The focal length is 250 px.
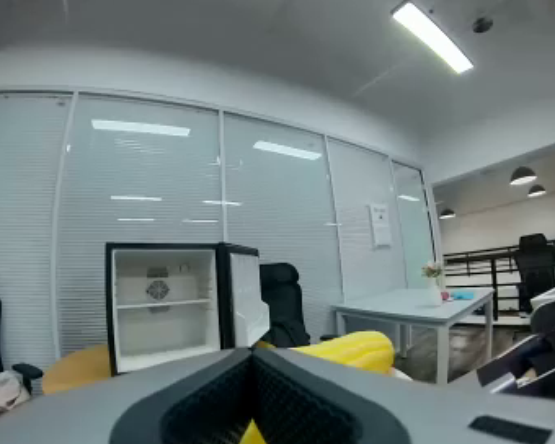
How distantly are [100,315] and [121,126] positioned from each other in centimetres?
122.3

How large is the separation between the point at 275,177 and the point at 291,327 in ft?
3.77

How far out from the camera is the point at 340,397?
66 mm

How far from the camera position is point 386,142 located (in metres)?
3.06

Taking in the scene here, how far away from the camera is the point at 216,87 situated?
188.2 cm

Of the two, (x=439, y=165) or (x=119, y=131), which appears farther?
(x=439, y=165)

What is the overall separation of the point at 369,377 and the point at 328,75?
329.7cm

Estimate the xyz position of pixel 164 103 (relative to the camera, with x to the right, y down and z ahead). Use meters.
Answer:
(-0.820, -0.886, 1.607)

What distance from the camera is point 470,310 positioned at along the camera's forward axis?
4.393 ft

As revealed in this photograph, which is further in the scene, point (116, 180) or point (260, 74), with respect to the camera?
point (260, 74)

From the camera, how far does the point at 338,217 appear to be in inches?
89.06

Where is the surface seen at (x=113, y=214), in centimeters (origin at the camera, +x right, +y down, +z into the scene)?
(-97.3, -5.0, 128.0)

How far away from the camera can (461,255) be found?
11.104 ft

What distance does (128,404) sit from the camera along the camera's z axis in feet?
0.18

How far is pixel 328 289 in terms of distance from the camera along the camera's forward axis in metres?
2.03

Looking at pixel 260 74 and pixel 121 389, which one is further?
pixel 260 74

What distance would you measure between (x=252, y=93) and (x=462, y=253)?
12.199 ft

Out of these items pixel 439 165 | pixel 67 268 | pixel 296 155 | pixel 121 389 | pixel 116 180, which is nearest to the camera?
pixel 121 389

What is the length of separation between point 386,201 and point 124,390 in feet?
9.91

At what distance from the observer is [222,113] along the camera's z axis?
1.84m

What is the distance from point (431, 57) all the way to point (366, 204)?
233.9cm

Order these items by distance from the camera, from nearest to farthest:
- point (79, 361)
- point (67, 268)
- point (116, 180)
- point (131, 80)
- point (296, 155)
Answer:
1. point (79, 361)
2. point (67, 268)
3. point (116, 180)
4. point (131, 80)
5. point (296, 155)

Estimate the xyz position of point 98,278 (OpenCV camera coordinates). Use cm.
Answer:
(-100.9, 31.9, 116.5)
